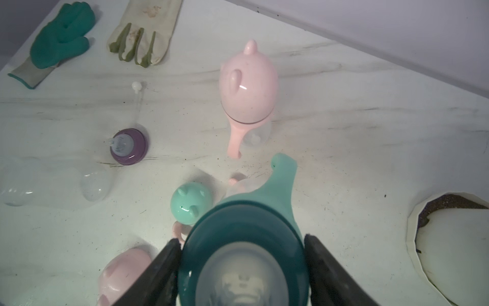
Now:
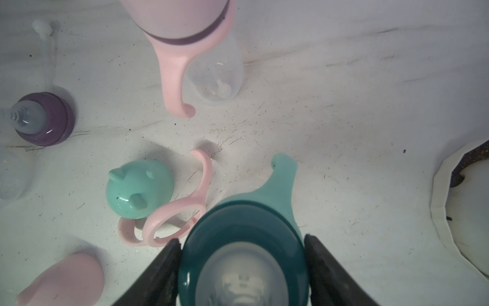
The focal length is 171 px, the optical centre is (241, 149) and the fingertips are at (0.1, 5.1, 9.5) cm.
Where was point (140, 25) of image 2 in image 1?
[226, 111]
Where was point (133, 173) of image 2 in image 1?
[192, 191]
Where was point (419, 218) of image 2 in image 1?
[398, 249]
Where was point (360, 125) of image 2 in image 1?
[351, 173]
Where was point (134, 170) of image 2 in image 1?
[192, 189]
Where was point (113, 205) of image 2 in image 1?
[175, 213]
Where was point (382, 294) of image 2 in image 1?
out of view
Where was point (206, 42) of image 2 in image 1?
[258, 123]
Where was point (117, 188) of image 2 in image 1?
[180, 201]
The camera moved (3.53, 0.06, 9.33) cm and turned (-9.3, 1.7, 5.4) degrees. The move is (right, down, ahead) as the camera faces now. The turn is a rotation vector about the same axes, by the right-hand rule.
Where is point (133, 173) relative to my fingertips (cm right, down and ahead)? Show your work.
In image 1: (192, 191)
Lens distortion: small
Without the rotation = (192, 191) rotated by (9.3, -1.7, -5.4) degrees = (191, 167)
Parallax in x = 191 - 133 = 58 px
Pixels from centre = 191 - 241 = -50 px
Depth = (focal length * move right - pixels from centre * move ahead) / parallax = (171 * 3.53 - (-50) * 9.33) / 58 = (603.63 - (-466.5)) / 58 = 1070.13 / 58 = 18.5 cm
Right of the camera ~ -11.7 cm
Down from the camera ~ 2.4 cm
From the fingertips = (right, down, depth) - fingertips = (-11.7, 2.4, 18.5) - (0.1, 5.1, 9.5) = (-11.8, -2.7, 9.0) cm
Would closing now pinch that exact spot? no
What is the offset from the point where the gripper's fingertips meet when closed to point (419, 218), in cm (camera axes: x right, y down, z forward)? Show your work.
In image 1: (398, 249)
Lens distortion: small
Without the rotation = (398, 249) rotated by (9.3, -1.7, -5.4) degrees = (385, 200)
Parallax in x = 385 - 419 = -34 px
Pixels from centre = 385 - 241 = 144 px
Depth = (focal length * move right - pixels from centre * move ahead) / parallax = (171 * 3.53 - 144 * 9.33) / (-34) = (603.63 - 1343.52) / (-34) = -739.89 / (-34) = 21.8 cm
Right of the camera ~ 22.7 cm
Down from the camera ~ 8.2 cm
From the fingertips = (right, down, depth) - fingertips = (22.7, 8.2, 21.8) - (0.1, 5.1, 9.5) = (22.6, 3.1, 12.3) cm
Would closing now pinch that exact spot? no
